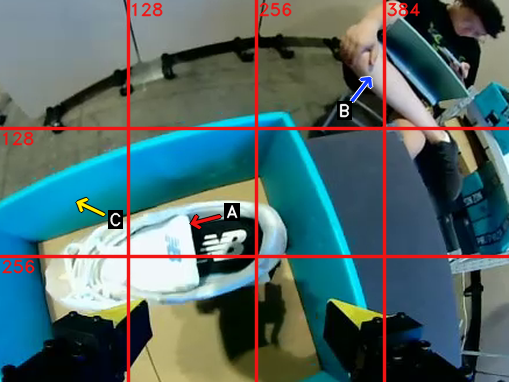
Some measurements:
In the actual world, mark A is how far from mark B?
approximately 0.719 m
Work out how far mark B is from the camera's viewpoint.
approximately 0.666 m
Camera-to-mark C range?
approximately 0.218 m
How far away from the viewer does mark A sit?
approximately 0.260 m
